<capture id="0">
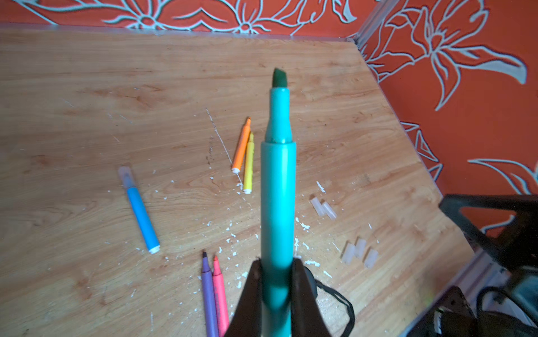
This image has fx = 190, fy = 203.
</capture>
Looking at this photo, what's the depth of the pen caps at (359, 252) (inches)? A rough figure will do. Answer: 15
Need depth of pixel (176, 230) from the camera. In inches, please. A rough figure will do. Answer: 12
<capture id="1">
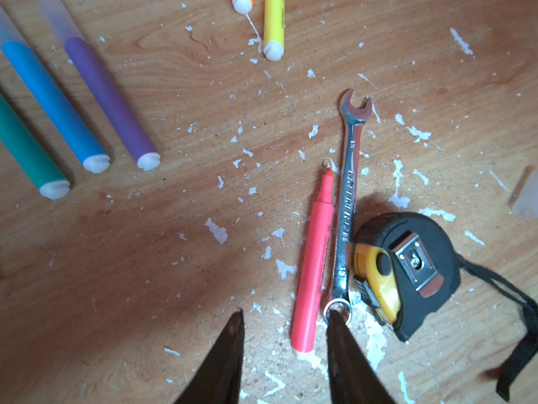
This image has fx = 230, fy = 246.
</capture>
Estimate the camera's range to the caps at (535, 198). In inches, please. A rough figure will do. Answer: 7
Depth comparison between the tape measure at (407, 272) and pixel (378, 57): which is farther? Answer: pixel (378, 57)
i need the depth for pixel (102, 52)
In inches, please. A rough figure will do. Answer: 7
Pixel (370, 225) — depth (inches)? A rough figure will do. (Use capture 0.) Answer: 17
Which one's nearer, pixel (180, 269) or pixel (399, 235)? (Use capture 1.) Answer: pixel (399, 235)
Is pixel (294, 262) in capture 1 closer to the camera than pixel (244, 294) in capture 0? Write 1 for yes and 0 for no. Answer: 0
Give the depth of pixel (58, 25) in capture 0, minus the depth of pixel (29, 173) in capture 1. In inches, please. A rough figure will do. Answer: 8
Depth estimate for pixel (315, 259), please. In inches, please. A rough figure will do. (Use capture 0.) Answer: 14
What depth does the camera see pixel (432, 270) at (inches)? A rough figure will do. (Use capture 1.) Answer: 5
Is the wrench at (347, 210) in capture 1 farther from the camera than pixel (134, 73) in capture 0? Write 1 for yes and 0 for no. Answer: 0
